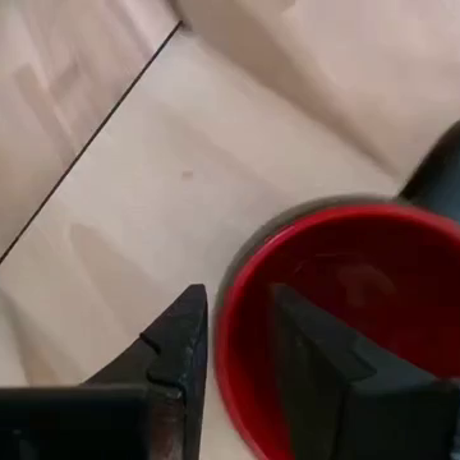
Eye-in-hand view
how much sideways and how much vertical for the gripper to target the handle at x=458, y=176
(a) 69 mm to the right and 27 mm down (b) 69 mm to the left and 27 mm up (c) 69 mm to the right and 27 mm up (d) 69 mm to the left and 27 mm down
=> (c)
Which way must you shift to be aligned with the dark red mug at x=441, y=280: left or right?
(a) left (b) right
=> (b)
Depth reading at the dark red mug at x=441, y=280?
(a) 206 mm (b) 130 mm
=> (b)
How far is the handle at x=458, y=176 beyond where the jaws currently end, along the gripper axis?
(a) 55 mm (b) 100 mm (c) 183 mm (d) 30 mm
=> (d)
